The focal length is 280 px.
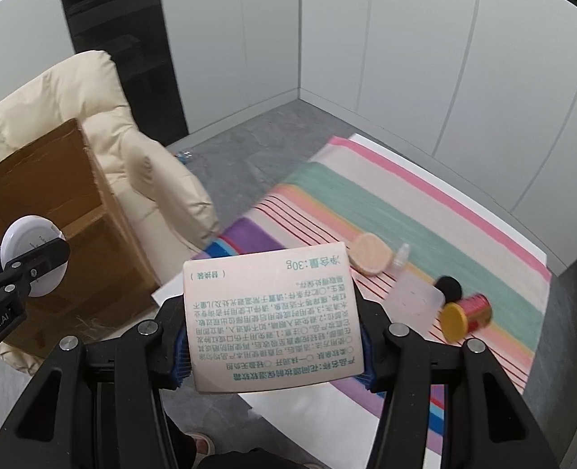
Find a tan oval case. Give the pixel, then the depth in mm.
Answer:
(370,259), 397 mm

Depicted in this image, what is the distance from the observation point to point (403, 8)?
76.4 centimetres

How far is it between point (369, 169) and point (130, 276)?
18.38 inches

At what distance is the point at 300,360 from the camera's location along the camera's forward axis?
74 millimetres

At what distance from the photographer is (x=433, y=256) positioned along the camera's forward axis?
41.6cm

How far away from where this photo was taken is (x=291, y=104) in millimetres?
1535

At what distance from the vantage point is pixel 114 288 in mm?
311

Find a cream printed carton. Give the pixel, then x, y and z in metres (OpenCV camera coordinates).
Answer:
(269, 316), at (-0.005, 0.024, 0.077)

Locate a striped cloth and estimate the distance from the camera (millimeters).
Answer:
[426, 212], 470 millimeters

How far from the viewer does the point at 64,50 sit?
0.55 meters

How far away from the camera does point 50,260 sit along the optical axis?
13.0 cm

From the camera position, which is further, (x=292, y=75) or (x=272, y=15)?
(x=292, y=75)

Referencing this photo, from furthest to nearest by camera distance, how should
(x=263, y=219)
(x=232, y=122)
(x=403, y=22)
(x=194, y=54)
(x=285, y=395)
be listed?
(x=232, y=122), (x=194, y=54), (x=403, y=22), (x=263, y=219), (x=285, y=395)

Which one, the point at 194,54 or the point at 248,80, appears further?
the point at 248,80

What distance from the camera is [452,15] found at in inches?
25.31

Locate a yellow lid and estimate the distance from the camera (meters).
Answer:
(454, 322), 0.315 meters

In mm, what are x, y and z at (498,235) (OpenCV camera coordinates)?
(422, 15, 439)

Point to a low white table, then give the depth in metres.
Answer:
(305,419), 0.284 metres

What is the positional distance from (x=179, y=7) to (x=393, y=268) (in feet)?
3.75

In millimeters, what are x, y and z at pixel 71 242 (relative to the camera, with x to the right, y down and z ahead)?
(-221, 15, 221)

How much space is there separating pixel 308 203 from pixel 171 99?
0.94 meters

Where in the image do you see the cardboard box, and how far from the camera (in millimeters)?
(44, 208), 413 millimeters

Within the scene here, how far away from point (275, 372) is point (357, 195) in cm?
45.2
